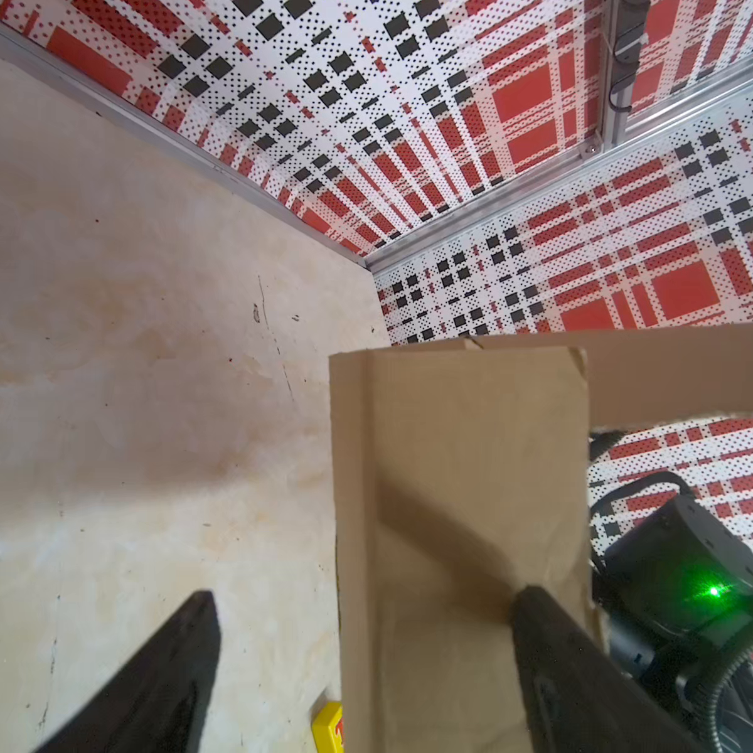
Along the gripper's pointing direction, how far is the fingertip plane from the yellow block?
Something like 13.6cm.

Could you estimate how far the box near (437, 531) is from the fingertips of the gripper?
Looks like 2.5cm.

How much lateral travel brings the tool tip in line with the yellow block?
Around 3.2cm to the left.

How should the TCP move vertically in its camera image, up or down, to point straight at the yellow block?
Needs to go down.

